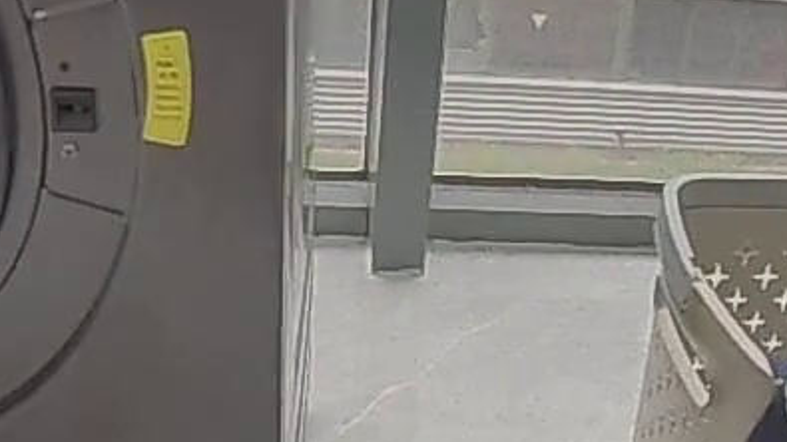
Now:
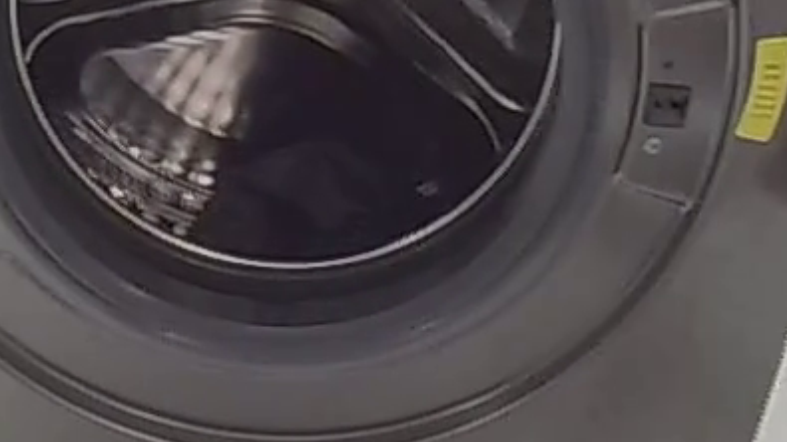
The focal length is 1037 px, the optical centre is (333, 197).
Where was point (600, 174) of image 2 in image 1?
[32, 178]
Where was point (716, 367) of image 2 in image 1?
[207, 385]
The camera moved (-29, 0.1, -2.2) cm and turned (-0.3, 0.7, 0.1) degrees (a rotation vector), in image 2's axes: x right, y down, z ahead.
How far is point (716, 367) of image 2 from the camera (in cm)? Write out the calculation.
In image 1: (207, 385)
Lens distortion: too large to triangulate
Depth by eye ≈ 56.3 cm
